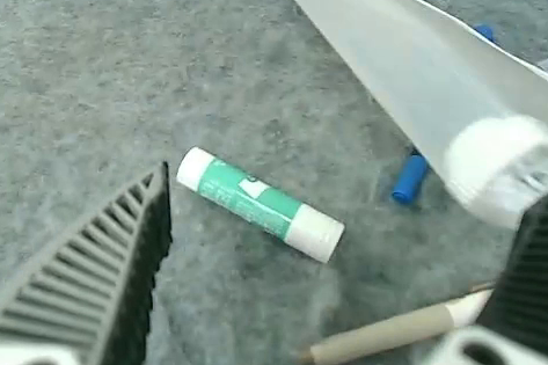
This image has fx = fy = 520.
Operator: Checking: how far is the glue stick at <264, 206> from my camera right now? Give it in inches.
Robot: about 8.7 inches
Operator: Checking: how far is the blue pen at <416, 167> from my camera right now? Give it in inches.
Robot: about 9.7 inches
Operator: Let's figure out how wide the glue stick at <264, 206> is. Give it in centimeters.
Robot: about 1.7 centimeters
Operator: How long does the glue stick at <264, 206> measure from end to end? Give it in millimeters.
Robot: about 76 millimeters
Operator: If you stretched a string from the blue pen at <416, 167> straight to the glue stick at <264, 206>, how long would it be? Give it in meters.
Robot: about 0.079 meters
